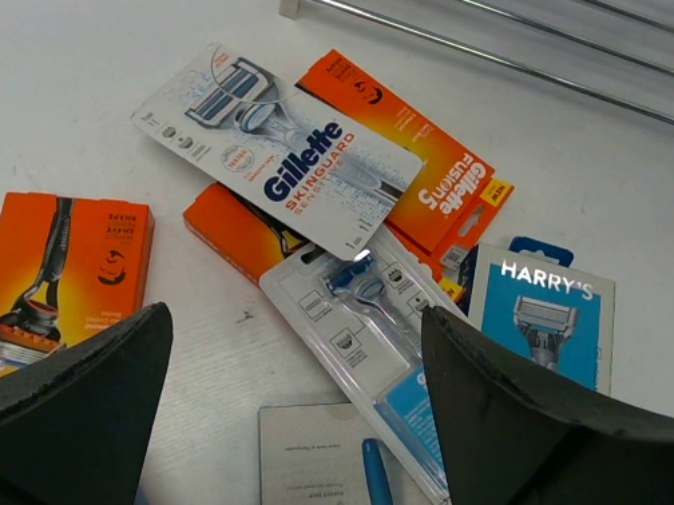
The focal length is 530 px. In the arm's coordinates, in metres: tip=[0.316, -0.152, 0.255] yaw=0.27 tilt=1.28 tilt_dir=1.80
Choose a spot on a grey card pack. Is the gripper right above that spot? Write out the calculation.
Grey card pack: at (347, 489)
Going straight down, the gripper lands at: (260, 406)
Gap right in the image ≈ 0.055 m
Gap up in the image ≈ -0.052 m
Image right, in the arm's axes = (cos(yaw), sin(yaw)) = (cos(0.27), sin(0.27)) = (0.964, 0.267)
Image up, in the arm's axes = (-sin(yaw), cos(yaw)) = (-0.267, 0.964)
Move = gap right * image right + gap up * image up = 0.055 * (0.964, 0.267) + (-0.052) * (-0.267, 0.964) = (0.067, -0.035) m
Target = tip + move = (0.316, -0.152) + (0.067, -0.035) = (0.383, -0.187) m
Distance to move = sqrt(0.067^2 + (-0.035)^2) = 0.076 m
Lined up (within 0.02 m)? 0.076 >= 0.02, so no
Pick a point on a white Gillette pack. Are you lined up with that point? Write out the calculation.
White Gillette pack: at (278, 156)
Going straight down, the gripper lands at: (260, 406)
Gap right in the image ≈ 0.001 m
Gap up in the image ≈ 0.170 m
Image right, in the arm's axes = (cos(yaw), sin(yaw)) = (cos(0.27), sin(0.27)) = (0.964, 0.267)
Image up, in the arm's axes = (-sin(yaw), cos(yaw)) = (-0.267, 0.964)
Move = gap right * image right + gap up * image up = 0.001 * (0.964, 0.267) + 0.170 * (-0.267, 0.964) = (-0.044, 0.164) m
Target = tip + move = (0.316, -0.152) + (-0.044, 0.164) = (0.272, 0.012) m
Distance to move = sqrt((-0.044)^2 + 0.164^2) = 0.170 m
Lined up (within 0.02 m)? 0.170 >= 0.02, so no
